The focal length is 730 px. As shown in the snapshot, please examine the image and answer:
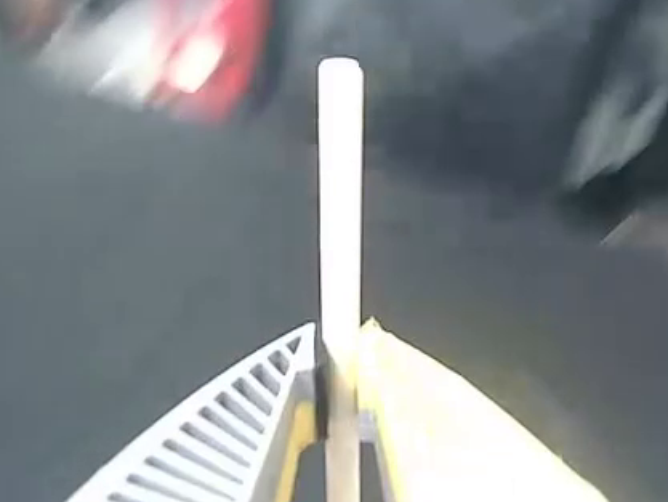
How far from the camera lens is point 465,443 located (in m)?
0.096

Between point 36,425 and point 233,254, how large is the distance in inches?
6.18

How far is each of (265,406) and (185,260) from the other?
0.367 metres

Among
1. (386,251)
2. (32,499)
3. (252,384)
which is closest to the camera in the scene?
(252,384)

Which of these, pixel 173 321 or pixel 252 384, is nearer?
pixel 252 384

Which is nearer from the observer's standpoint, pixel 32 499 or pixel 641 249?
pixel 32 499

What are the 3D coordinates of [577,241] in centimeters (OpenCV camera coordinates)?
(18.1, -0.7, 53.4)

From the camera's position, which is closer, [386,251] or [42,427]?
[42,427]

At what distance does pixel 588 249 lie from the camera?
0.529 meters

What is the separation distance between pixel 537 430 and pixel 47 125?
40.9cm

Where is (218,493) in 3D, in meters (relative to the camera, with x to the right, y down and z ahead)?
(-0.014, 0.029, 0.089)

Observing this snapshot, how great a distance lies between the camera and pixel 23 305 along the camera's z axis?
421mm

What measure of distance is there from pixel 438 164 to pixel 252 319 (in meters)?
0.439

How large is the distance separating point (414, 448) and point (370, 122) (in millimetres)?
746

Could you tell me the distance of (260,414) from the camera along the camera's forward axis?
10.4 cm

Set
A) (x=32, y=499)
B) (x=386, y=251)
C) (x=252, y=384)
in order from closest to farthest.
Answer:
(x=252, y=384) → (x=32, y=499) → (x=386, y=251)

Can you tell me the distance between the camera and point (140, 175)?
20.63 inches

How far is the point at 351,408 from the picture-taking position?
0.433 feet

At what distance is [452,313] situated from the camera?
1.505 ft

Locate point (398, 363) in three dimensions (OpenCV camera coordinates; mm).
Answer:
(10, 18, 118)

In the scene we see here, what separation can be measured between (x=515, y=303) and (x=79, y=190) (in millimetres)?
302

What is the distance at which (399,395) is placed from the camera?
0.109 metres

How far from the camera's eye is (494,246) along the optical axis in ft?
1.688
